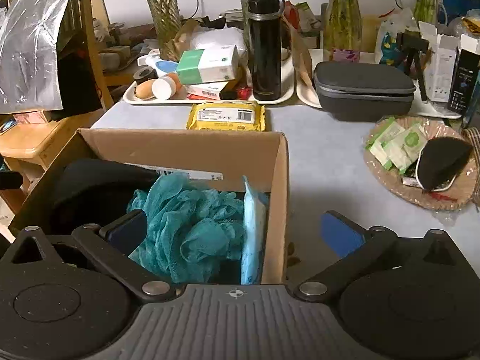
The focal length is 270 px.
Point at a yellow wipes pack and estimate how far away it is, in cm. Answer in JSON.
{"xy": [232, 116], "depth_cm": 50.1}
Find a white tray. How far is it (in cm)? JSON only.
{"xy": [289, 88], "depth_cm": 59.6}
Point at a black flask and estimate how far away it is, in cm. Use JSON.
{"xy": [266, 4], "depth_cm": 44.4}
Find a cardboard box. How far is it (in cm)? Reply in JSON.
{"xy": [226, 156], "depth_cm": 28.1}
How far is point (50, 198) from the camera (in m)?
0.246
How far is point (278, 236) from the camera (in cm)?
18.9
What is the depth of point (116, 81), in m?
1.018
